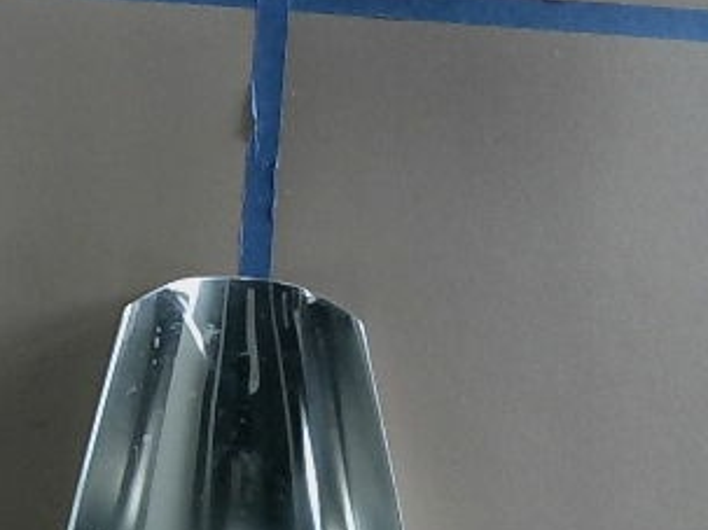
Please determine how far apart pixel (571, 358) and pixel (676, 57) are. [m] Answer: ~0.102 m
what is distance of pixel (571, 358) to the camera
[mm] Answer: Approximately 344 mm.
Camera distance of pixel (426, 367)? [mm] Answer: About 338 mm.
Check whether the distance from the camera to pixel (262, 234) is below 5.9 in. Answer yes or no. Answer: No.
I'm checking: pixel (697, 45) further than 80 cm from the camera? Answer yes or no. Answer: No.
